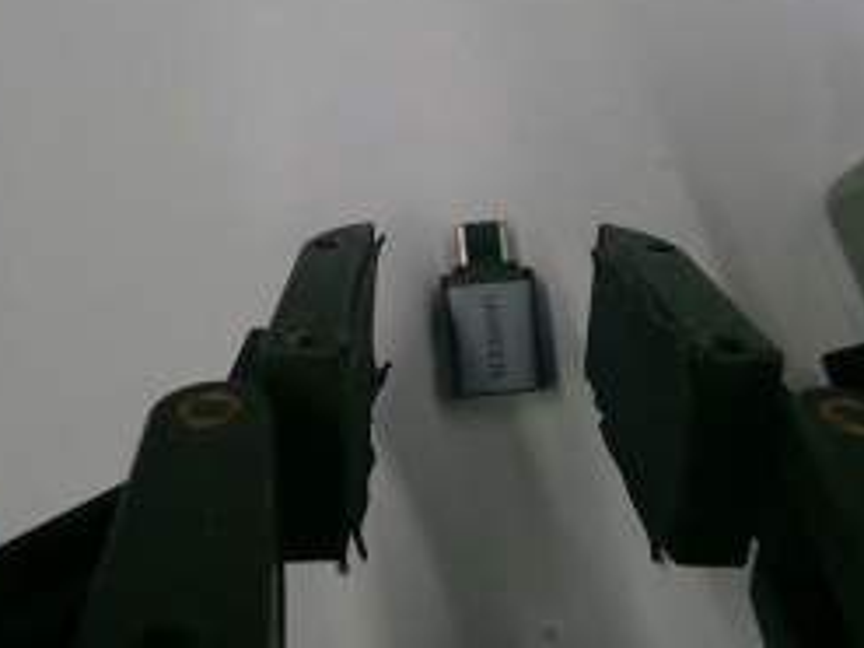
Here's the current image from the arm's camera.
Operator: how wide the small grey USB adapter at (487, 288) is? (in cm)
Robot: 1.3 centimetres.
